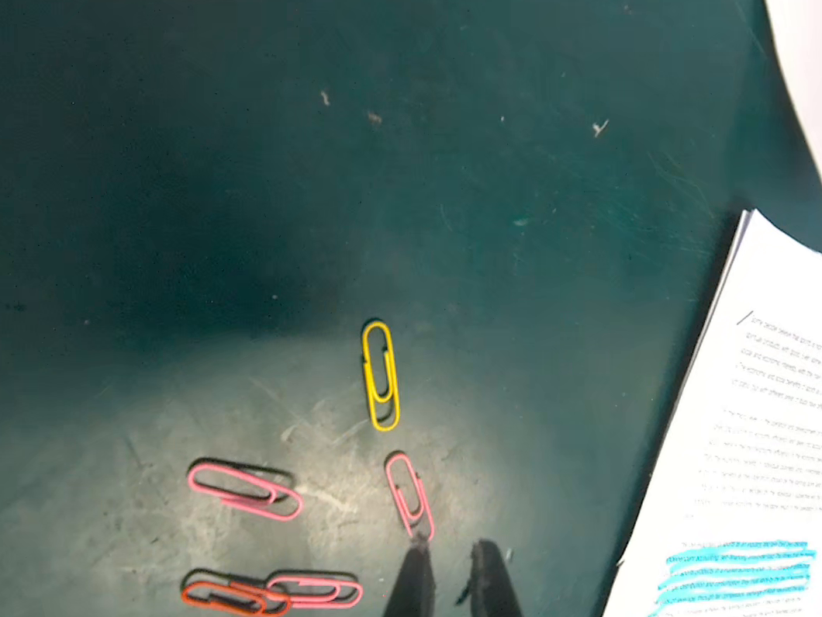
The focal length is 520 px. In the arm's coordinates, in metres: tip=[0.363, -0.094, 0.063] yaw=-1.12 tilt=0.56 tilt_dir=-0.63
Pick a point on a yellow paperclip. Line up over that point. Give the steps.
Yellow paperclip: at (375, 399)
Where the gripper would land: (357, 423)
Gap right in the picture ≈ 0.005 m
Gap up in the picture ≈ 0.005 m
Picture right, in the arm's axes = (cos(yaw), sin(yaw)) = (cos(-1.12), sin(-1.12)) = (0.436, -0.900)
Picture up, in the arm's axes = (-sin(yaw), cos(yaw)) = (0.900, 0.436)
Move = gap right × picture right + gap up × picture up = 0.005 × (0.436, -0.900) + 0.005 × (0.900, 0.436) = (0.007, -0.002) m
Goal = tip + move = (0.363, -0.094) + (0.007, -0.002) = (0.370, -0.096) m
Distance to move = √(0.007² + (-0.002)²) = 0.007 m
Lined up before the move (within 0.02 m)? 0.007 < 0.02, so yes
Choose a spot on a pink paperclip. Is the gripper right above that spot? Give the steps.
Pink paperclip: at (261, 505)
Where the gripper would land: (357, 423)
Gap right in the picture ≈ -0.026 m
Gap up in the picture ≈ -0.014 m
Picture right, in the arm's axes = (cos(yaw), sin(yaw)) = (cos(-1.12), sin(-1.12)) = (0.436, -0.900)
Picture up, in the arm's axes = (-sin(yaw), cos(yaw)) = (0.900, 0.436)
Move = gap right × picture right + gap up × picture up = -0.026 × (0.436, -0.900) + (-0.014) × (0.900, 0.436) = (-0.024, 0.017) m
Goal = tip + move = (0.363, -0.094) + (-0.024, 0.017) = (0.339, -0.077) m
Distance to move = √((-0.024)² + 0.017²) = 0.029 m
Lined up (within 0.02 m)? 0.029 ≥ 0.02, so no
